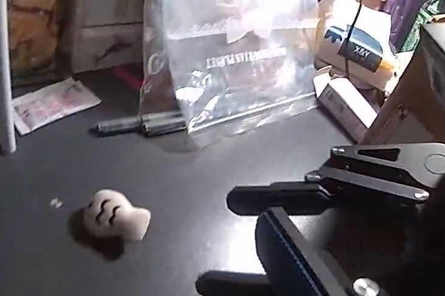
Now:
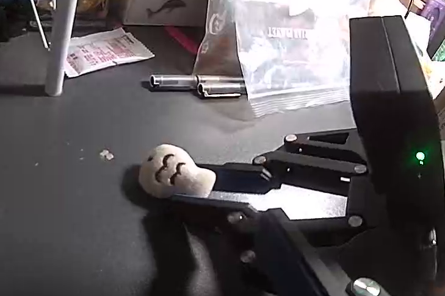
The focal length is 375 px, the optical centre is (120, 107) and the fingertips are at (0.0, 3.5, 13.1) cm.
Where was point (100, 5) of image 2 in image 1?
[48, 59]
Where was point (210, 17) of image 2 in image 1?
[148, 59]
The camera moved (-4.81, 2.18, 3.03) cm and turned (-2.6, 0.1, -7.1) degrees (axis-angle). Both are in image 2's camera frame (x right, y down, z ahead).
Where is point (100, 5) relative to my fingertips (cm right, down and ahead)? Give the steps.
Match in image 1: (48, 59)
Lens distortion: small
Corrected for the turn = (48, 59) rotated by (2.6, -0.1, 7.1) degrees = (54, 33)
Parallax in x = 54 - 100 = -46 px
Pixels from centre = 54 - 120 = -66 px
Depth = (focal length * move right - pixels from centre * move ahead) / parallax = (375 * (-4.81) - (-66) * 3.03) / (-46) = (-1803.75 - (-199.98)) / (-46) = -1603.77 / (-46) = 34.9 cm
Right of the camera ≈ -1.9 cm
Down from the camera ≈ -9.8 cm
From the fingertips = (right, down, depth) - fingertips = (-1.9, -9.8, 34.9) - (0.0, 3.5, 13.1) = (-1.9, -13.3, 21.8) cm
Is that point where the fingertips would close? no
